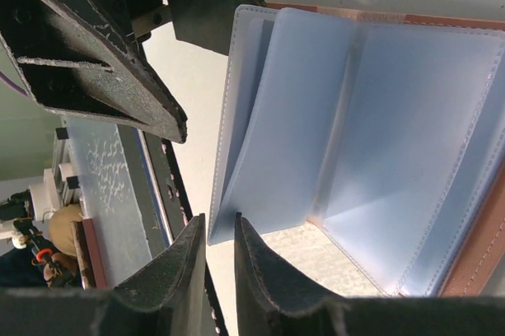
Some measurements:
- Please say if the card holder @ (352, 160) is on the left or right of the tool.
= right
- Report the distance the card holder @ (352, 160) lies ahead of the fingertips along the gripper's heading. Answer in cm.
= 3.1
